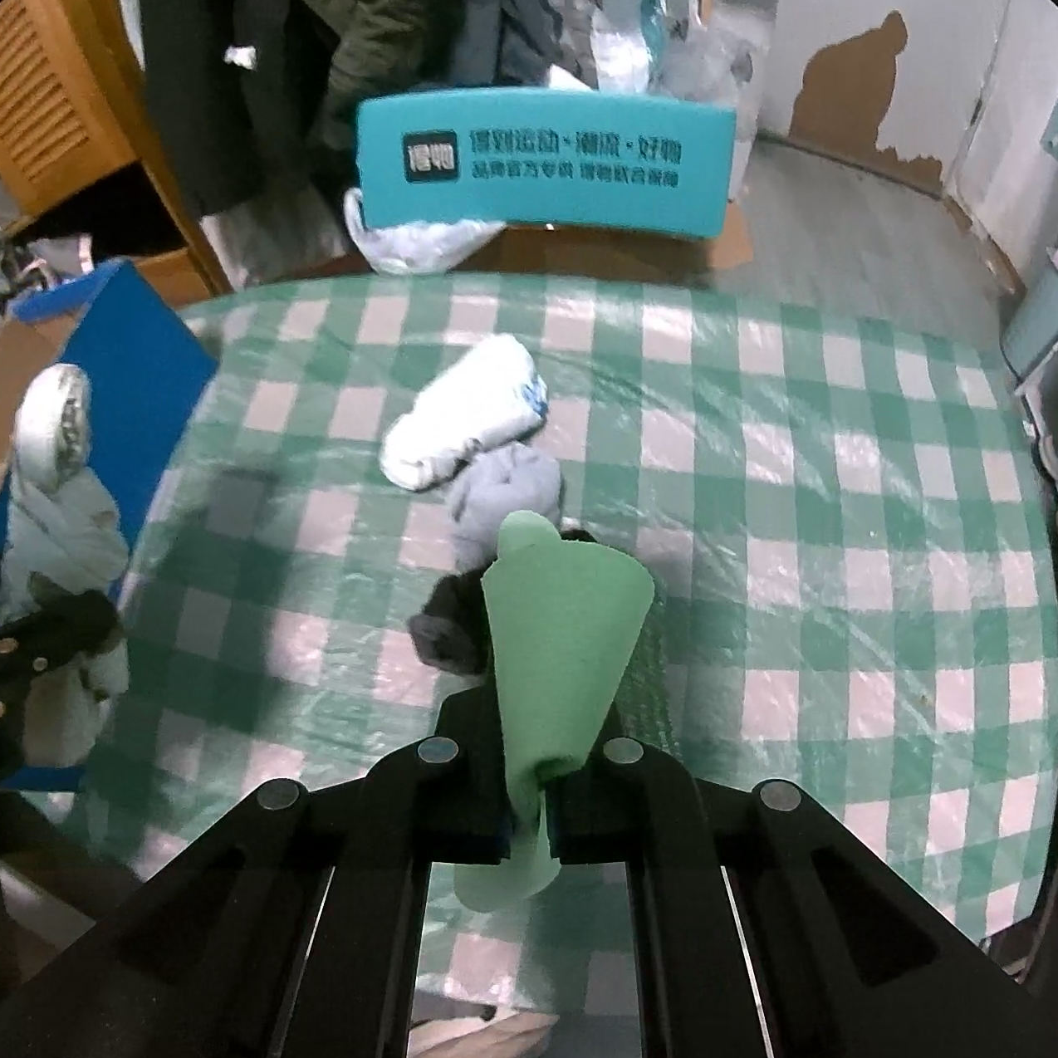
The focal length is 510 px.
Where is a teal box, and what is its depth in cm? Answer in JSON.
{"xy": [479, 152], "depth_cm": 36.5}
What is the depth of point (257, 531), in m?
0.257
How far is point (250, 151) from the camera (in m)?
0.412
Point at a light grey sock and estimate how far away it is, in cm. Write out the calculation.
Location: (506, 478)
Opposite edges: (449, 513), (559, 495)
Span in pixels = √((559 - 449)² + (513 - 495)²) = 111 px
Actual span ≈ 4.8 cm
Depth = focal length · actual span / span in pixels = 510 · 4.8 / 111 = 22.1 cm
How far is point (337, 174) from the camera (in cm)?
48.1
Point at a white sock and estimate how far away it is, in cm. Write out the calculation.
Location: (488, 396)
Opposite edges: (379, 458), (535, 369)
Span in pixels = √((535 - 379)² + (458 - 369)²) = 180 px
Actual span ≈ 9.1 cm
Depth = focal length · actual span / span in pixels = 510 · 9.1 / 180 = 25.8 cm
